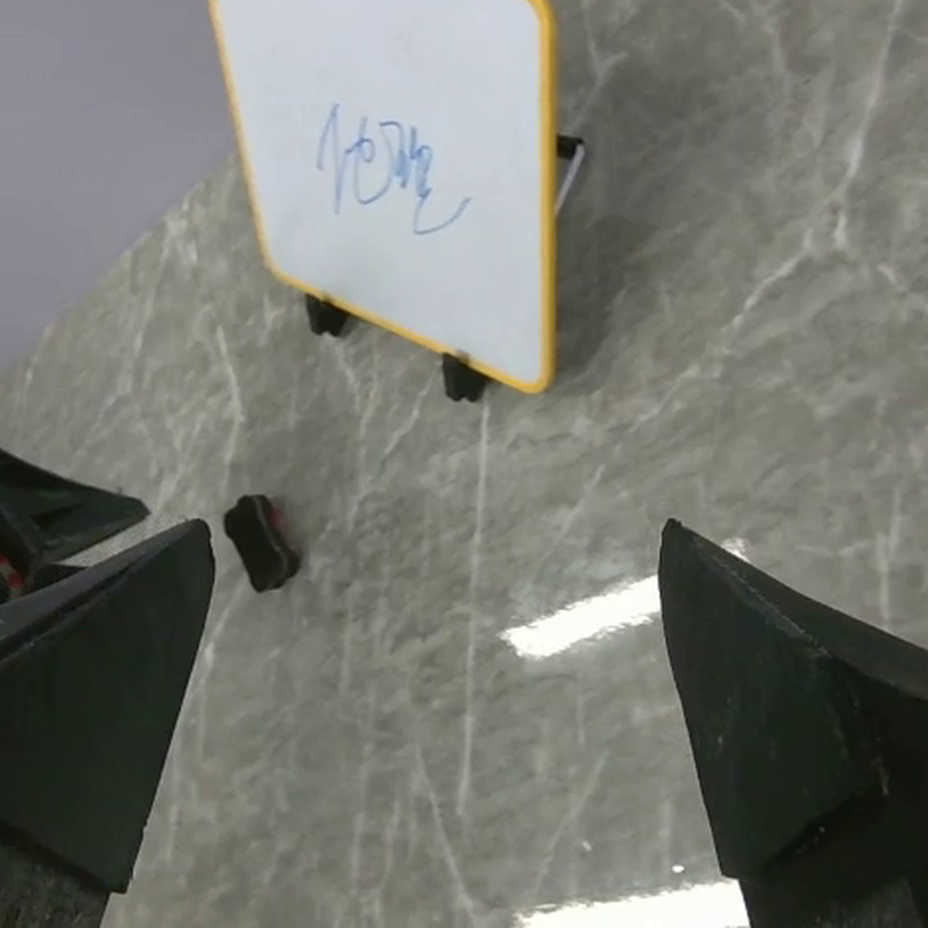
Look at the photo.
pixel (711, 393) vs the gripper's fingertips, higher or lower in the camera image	Higher.
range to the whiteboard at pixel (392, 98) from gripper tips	353mm.
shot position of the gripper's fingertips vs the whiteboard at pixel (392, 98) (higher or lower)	Lower.
